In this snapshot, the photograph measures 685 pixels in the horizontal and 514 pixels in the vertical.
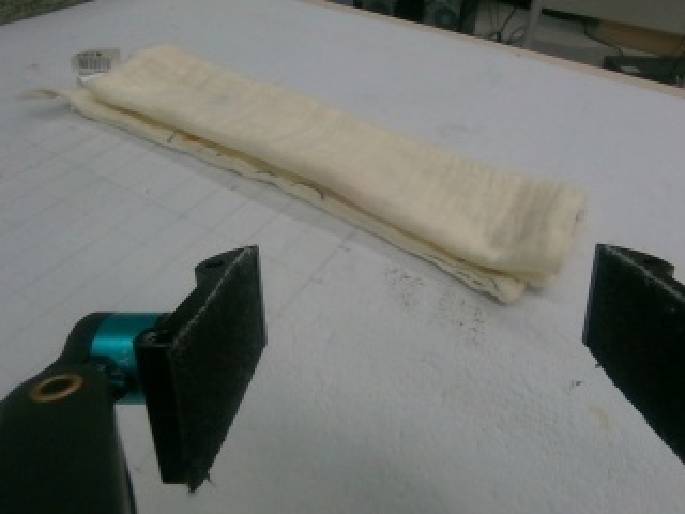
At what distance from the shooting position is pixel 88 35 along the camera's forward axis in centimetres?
40.3

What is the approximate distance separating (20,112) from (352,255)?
0.800 feet

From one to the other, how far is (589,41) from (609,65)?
1.130 feet

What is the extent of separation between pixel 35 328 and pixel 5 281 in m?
0.034

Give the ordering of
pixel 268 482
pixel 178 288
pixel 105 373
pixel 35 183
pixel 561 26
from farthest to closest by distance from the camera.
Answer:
1. pixel 561 26
2. pixel 35 183
3. pixel 178 288
4. pixel 268 482
5. pixel 105 373

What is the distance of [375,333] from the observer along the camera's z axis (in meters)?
0.186

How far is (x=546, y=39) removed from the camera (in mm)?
2204

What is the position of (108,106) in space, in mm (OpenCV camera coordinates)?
(-145, -94, 298)

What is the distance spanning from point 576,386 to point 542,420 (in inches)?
0.85

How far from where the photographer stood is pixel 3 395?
0.552 feet

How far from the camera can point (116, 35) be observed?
15.91 inches

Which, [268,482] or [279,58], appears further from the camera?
[279,58]

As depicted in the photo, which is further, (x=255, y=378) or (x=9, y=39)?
(x=9, y=39)

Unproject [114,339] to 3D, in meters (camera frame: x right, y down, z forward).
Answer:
(-0.036, 0.013, 0.076)

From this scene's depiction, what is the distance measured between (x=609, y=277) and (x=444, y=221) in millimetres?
124

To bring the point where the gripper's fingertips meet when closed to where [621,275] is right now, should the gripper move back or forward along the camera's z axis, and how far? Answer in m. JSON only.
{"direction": "back", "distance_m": 0.025}

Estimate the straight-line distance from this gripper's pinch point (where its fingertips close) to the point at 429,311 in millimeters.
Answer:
85

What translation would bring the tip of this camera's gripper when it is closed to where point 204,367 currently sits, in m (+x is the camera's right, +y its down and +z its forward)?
(-0.039, 0.009, -0.035)

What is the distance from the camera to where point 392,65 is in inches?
14.55

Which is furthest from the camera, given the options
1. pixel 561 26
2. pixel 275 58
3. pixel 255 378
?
pixel 561 26

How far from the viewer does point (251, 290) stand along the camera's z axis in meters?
0.100

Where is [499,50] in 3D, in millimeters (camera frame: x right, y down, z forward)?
(138, -181, 397)

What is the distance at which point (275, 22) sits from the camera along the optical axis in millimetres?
433

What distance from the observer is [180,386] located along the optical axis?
6.9cm

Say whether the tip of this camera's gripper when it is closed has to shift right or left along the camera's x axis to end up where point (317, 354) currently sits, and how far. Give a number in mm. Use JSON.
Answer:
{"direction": "left", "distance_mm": 26}

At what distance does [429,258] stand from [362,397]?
75 millimetres

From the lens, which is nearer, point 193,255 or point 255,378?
point 255,378
